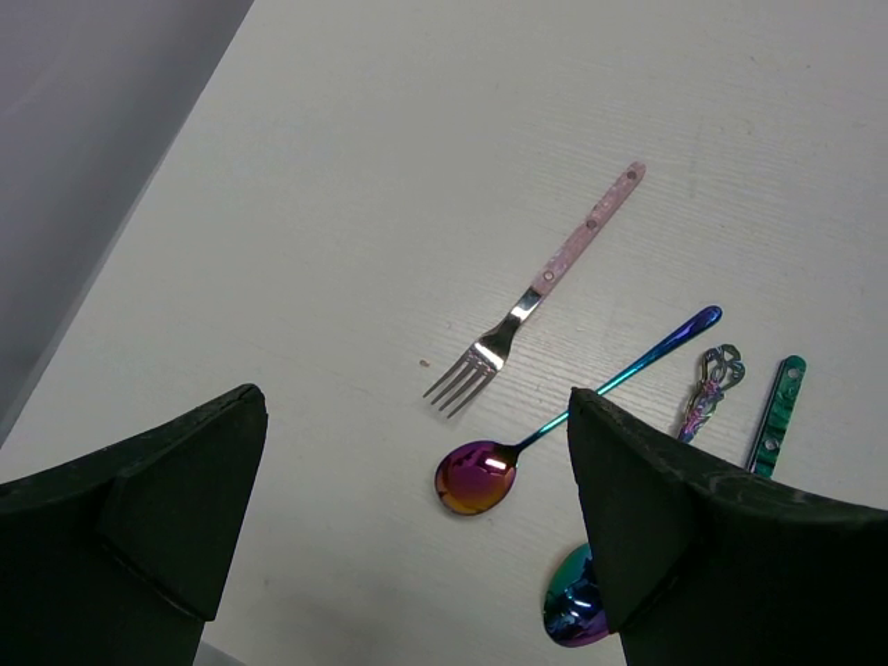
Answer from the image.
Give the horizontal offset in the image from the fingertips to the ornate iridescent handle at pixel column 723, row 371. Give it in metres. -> right 0.180 m
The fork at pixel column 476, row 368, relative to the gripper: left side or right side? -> right
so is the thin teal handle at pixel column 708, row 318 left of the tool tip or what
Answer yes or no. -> no
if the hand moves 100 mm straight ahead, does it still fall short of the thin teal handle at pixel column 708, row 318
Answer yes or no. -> yes
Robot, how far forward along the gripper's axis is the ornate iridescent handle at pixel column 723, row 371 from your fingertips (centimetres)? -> 11.2 cm
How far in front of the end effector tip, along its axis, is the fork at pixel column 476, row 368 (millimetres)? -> 124 mm
